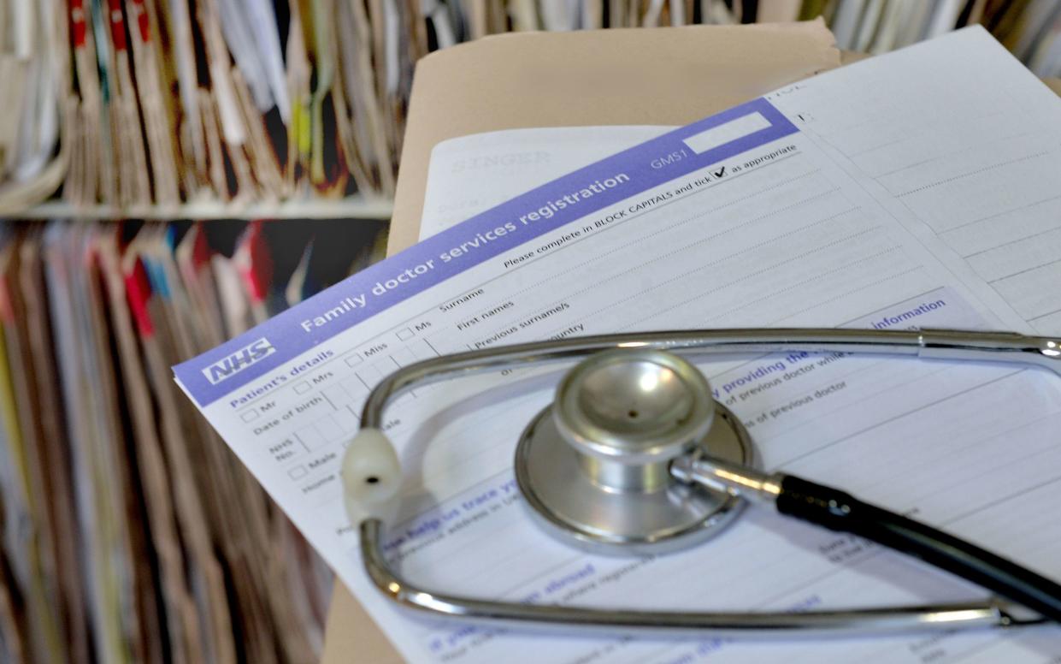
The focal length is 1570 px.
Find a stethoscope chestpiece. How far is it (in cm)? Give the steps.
Location: (629, 455)
Edge pixels: (525, 497), (729, 412)
Size in pixels = √((729 − 525)² + (497 − 412)²) = 221 px
Physical size ≈ 4.9 cm
Depth = focal length × physical size / size in pixels = 1570 × 4.9 / 221 = 34.8 cm
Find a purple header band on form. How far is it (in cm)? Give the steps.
Location: (466, 231)
Edge pixels: (181, 383), (771, 108)
Size in pixels = √((771 − 181)² + (383 − 108)²) = 651 px
Physical size ≈ 17.3 cm
Depth = focal length × physical size / size in pixels = 1570 × 17.3 / 651 = 41.7 cm
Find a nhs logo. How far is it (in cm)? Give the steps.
Location: (238, 360)
Edge pixels: (206, 378), (271, 343)
Size in pixels = √((271 − 206)² + (378 − 343)²) = 74 px
Physical size ≈ 1.8 cm
Depth = focal length × physical size / size in pixels = 1570 × 1.8 / 74 = 38.2 cm
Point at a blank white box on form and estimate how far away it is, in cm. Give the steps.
Location: (727, 132)
Edge pixels: (686, 145), (766, 119)
Size in pixels = √((766 − 686)² + (145 − 119)²) = 84 px
Physical size ≈ 2.4 cm
Depth = focal length × physical size / size in pixels = 1570 × 2.4 / 84 = 44.9 cm
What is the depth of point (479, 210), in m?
0.429
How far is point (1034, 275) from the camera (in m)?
0.395
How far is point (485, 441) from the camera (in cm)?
36.6
